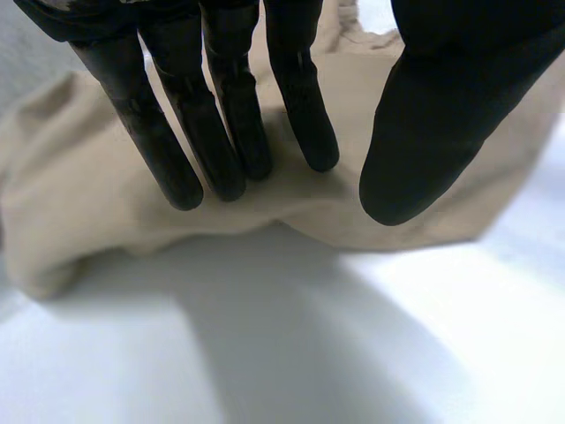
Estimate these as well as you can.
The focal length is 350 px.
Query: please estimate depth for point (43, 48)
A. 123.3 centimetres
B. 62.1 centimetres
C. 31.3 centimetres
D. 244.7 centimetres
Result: B.
